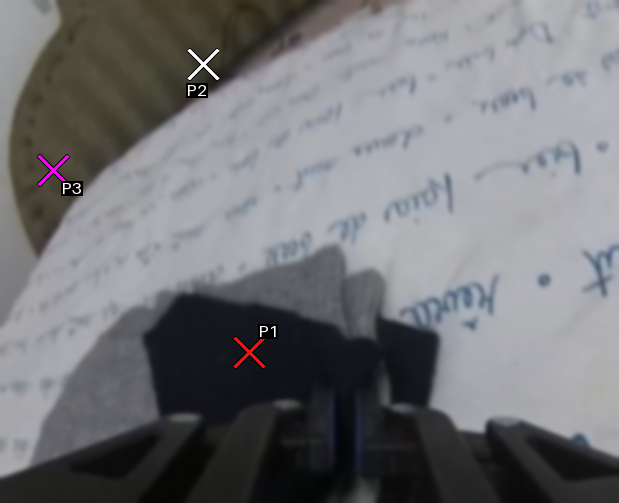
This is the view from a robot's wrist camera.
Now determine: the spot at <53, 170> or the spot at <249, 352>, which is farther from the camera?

the spot at <53, 170>

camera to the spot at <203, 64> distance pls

91.5 cm

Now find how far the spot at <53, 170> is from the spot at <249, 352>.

85.5 cm

